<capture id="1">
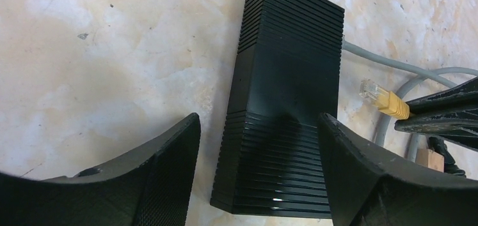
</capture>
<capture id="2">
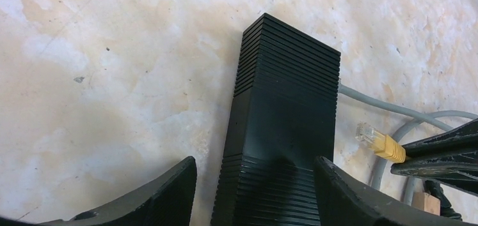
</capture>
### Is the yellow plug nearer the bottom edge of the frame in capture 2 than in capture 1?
yes

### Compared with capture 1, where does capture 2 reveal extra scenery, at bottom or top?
top

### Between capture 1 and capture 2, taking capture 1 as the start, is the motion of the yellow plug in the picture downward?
yes

